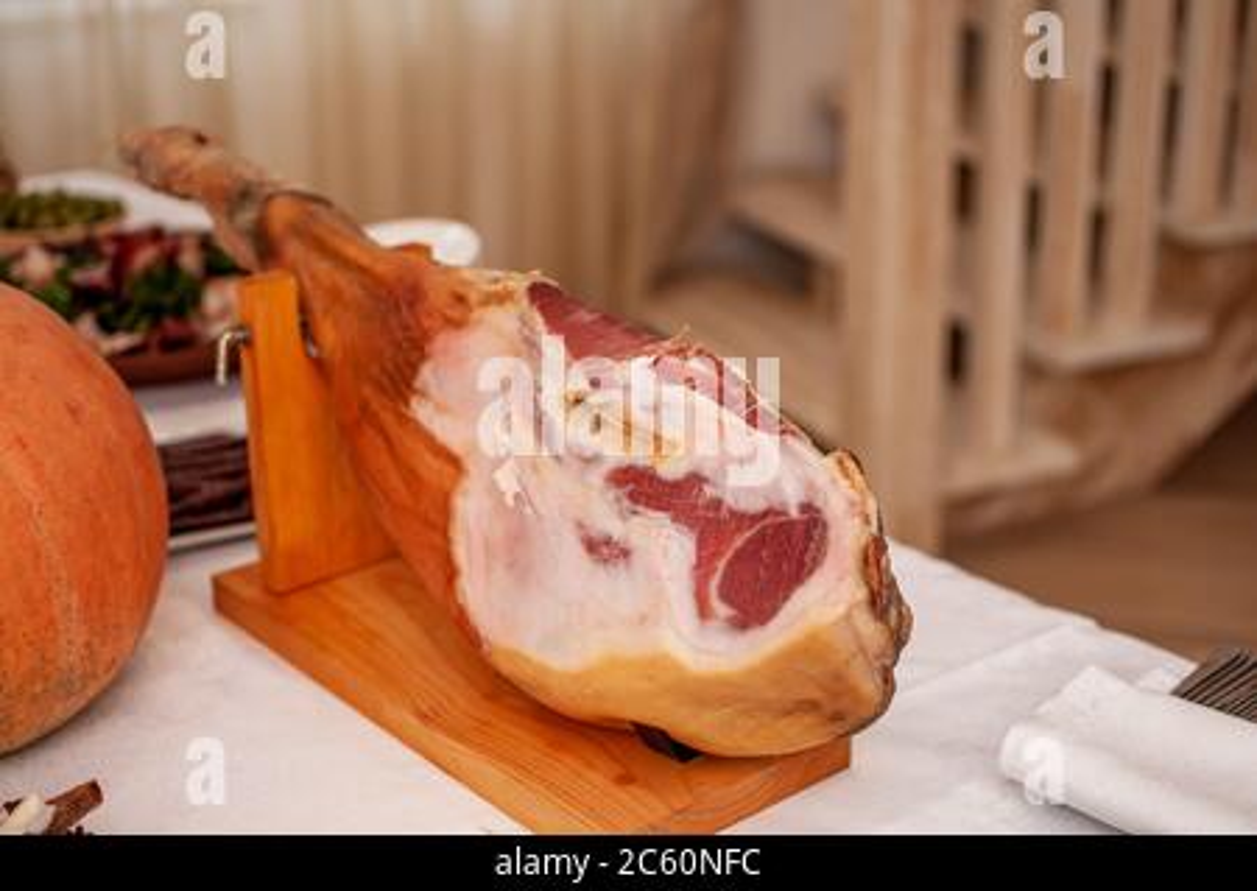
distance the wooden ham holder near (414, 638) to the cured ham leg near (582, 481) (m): 0.25
